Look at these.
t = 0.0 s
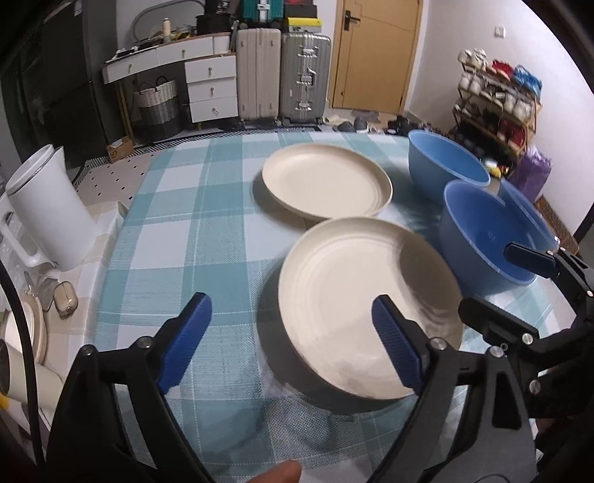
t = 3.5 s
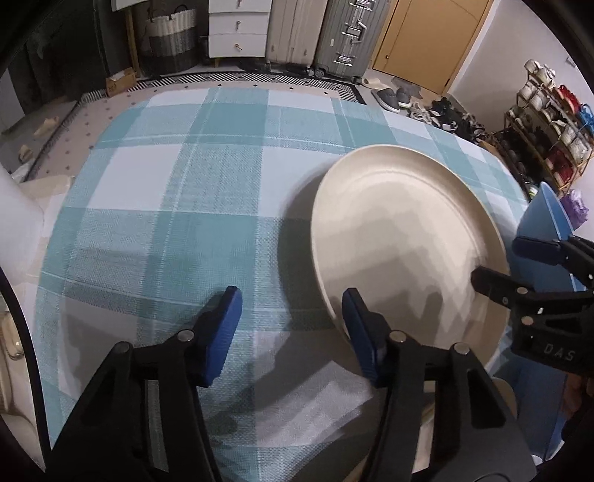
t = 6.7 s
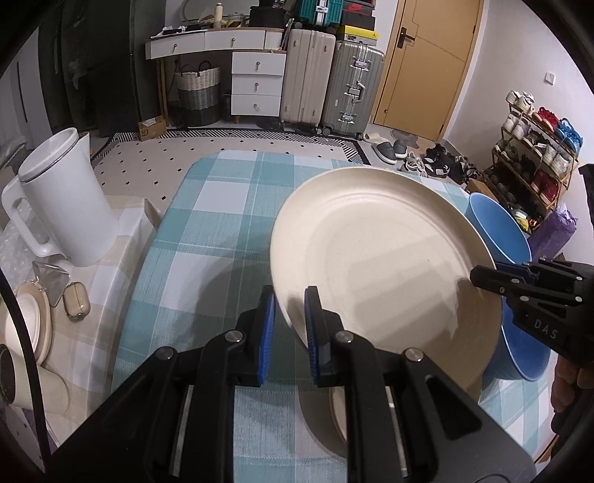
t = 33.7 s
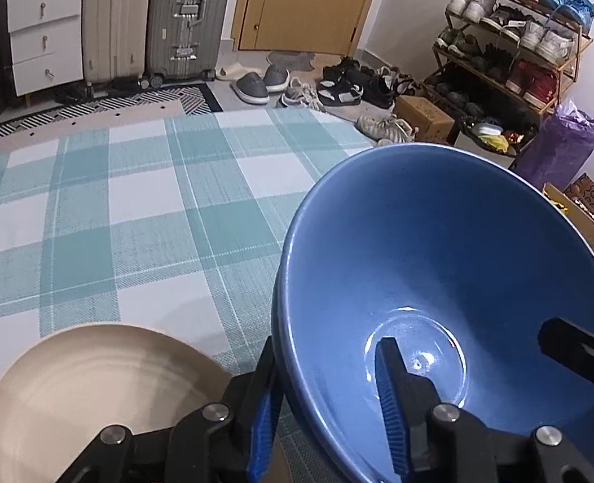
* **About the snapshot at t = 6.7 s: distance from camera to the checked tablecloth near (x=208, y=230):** 34.3 cm
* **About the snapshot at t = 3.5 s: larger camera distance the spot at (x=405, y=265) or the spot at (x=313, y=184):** the spot at (x=313, y=184)
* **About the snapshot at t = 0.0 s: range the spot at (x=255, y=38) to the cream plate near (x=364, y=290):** 195.3 cm
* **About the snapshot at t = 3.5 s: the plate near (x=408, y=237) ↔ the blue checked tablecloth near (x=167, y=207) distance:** 20.3 cm
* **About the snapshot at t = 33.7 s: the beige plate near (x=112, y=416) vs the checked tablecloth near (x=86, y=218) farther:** the checked tablecloth
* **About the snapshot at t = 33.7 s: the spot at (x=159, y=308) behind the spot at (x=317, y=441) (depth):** 20.3 cm
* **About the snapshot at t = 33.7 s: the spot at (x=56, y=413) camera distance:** 18.5 cm
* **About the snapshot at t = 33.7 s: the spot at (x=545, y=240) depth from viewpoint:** 17.6 cm
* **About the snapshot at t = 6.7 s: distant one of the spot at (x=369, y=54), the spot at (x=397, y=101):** the spot at (x=397, y=101)
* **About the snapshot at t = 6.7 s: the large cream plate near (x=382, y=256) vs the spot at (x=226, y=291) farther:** the spot at (x=226, y=291)
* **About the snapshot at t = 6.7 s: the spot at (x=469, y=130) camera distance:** 203.3 cm
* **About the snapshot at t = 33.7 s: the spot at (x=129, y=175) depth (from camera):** 40.0 cm
